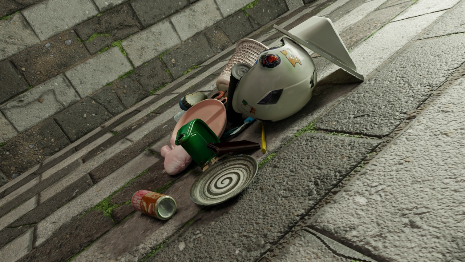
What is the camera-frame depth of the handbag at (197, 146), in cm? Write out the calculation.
Edges: (182, 125), (214, 157)
Physical size across the view ~ 12.7 cm
Size in the image = sqrt((214 - 182)**2 + (157 - 125)**2) = 45 px
Focal length ~ 330 px
Depth = focal length * physical size / size in the image = 330 * 12.7 / 45 = 93.1 cm
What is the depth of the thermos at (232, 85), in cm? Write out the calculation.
Edges: (242, 62), (231, 124)
Physical size across the view ~ 20.0 cm
Size in the image = sqrt((242 - 231)**2 + (124 - 62)**2) = 63 px
Depth = focal length * physical size / size in the image = 330 * 20.0 / 63 = 104.8 cm
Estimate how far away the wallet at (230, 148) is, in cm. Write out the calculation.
Edges: (209, 149), (260, 144)
Physical size across the view ~ 13.8 cm
Size in the image = sqrt((260 - 209)**2 + (149 - 144)**2) = 51 px
Depth = focal length * physical size / size in the image = 330 * 13.8 / 51 = 89.3 cm
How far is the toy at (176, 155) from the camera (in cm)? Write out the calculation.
Edges: (162, 146), (184, 170)
Physical size across the view ~ 10.0 cm
Size in the image = sqrt((184 - 162)**2 + (170 - 146)**2) = 33 px
Depth = focal length * physical size / size in the image = 330 * 10.0 / 33 = 100.0 cm
